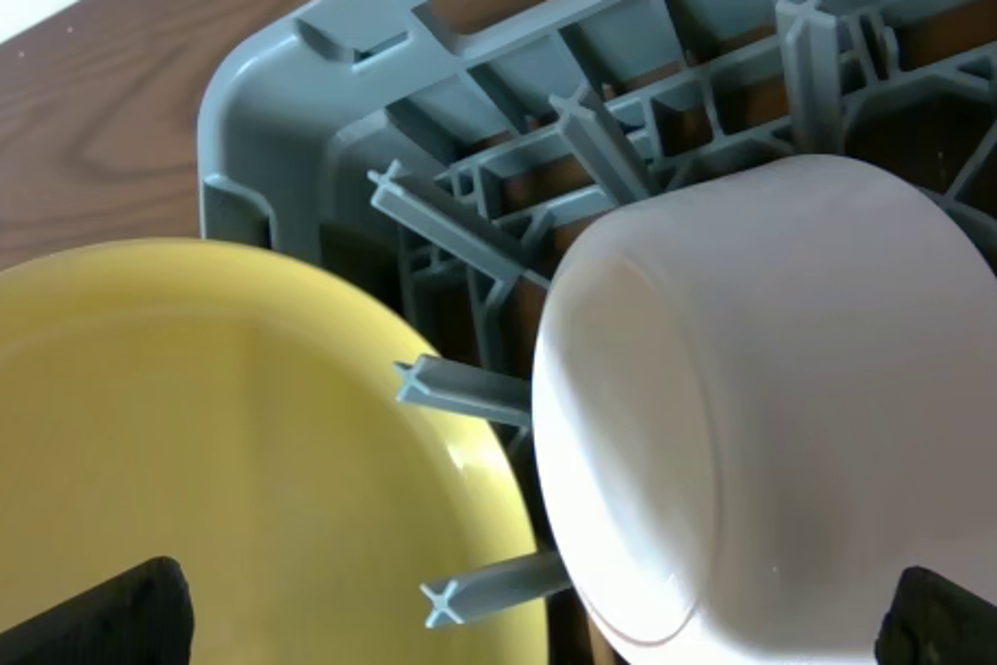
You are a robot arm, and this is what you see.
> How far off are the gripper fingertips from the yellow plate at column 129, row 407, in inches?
Distance from the claw tips to the yellow plate at column 129, row 407 is estimated at 5.4 in.
